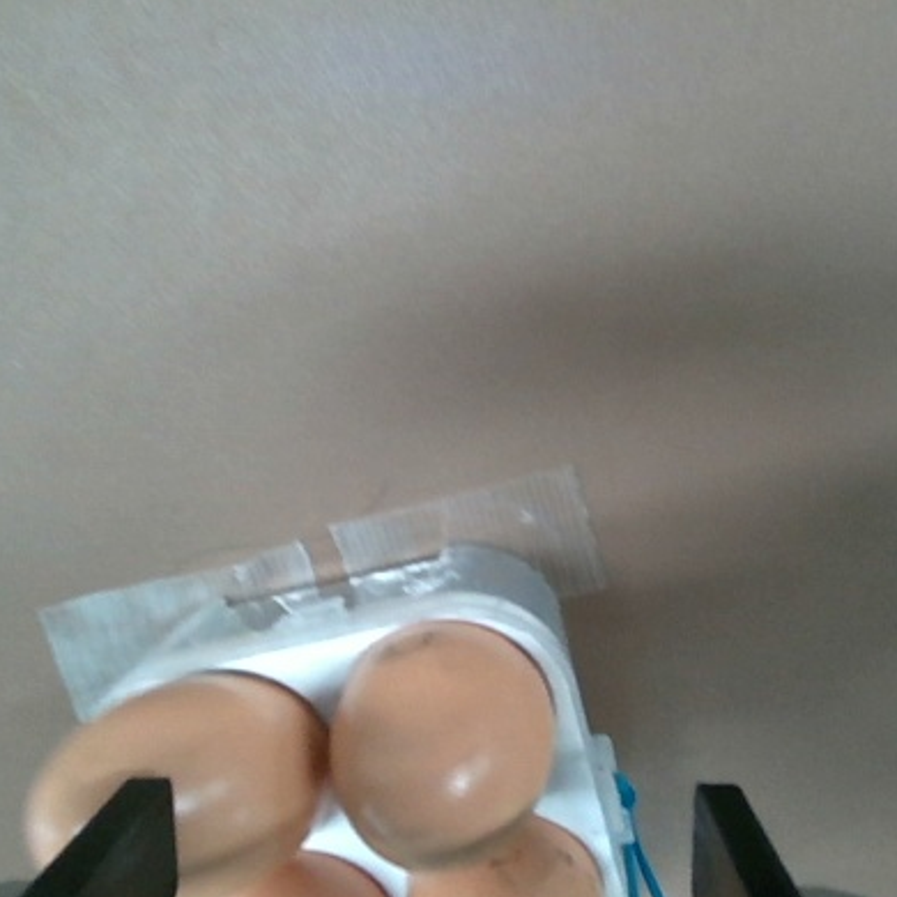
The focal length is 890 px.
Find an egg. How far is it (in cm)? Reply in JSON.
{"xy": [185, 785], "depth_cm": 14.7}
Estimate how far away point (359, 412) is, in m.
0.19
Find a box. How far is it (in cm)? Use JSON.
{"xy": [520, 592], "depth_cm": 18.5}
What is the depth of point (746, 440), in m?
0.19
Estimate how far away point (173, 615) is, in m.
0.21
